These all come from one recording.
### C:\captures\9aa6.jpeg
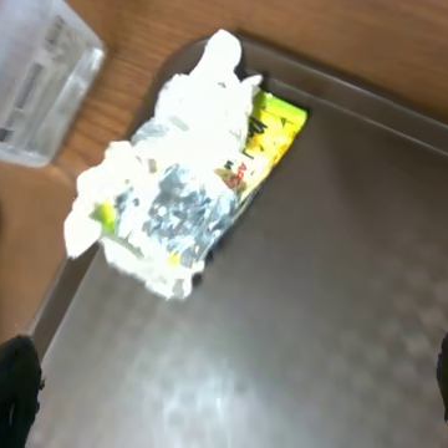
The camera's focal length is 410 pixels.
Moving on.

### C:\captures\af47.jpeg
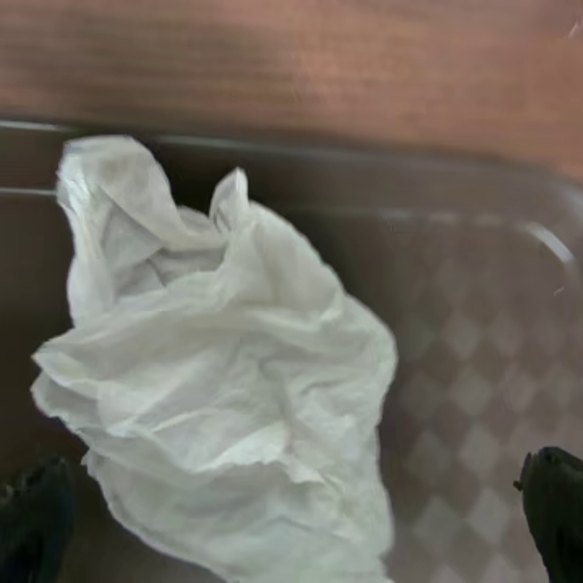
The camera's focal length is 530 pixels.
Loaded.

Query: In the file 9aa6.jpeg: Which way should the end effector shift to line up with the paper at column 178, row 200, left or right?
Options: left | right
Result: left
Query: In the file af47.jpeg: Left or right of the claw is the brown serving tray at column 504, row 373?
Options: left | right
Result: right
